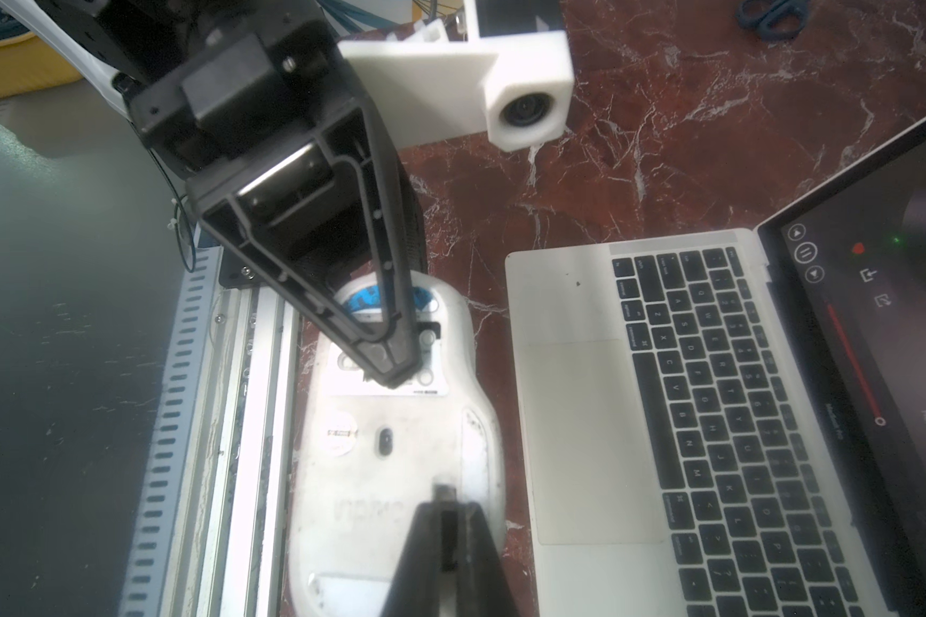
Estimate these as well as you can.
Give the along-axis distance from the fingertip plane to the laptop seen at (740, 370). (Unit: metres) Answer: Roughly 0.167 m ahead of the tips.
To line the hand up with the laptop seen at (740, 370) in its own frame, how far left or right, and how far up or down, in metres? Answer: Move the gripper 0.223 m right and 0.069 m down.
